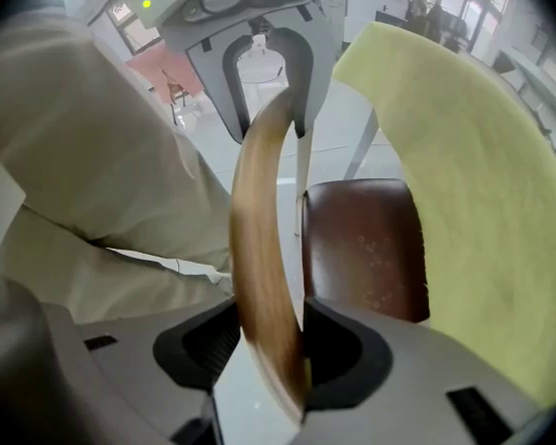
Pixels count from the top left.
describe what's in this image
A close-up of a curved brown wood-look piece held between gripper jaws, with beige and yellow-green fabric on either side and a dark brown seat-like panel and white floor behind.
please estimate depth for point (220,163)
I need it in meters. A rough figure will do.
1.11 meters
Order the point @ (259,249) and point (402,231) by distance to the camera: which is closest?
the point @ (259,249)
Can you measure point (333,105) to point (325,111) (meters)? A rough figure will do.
0.16 meters
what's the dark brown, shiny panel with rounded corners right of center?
looks like part of a chair
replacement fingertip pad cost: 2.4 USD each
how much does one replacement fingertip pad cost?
2.4 USD
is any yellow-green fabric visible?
yes, on the right
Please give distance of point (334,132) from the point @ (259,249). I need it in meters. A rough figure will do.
1.40 meters
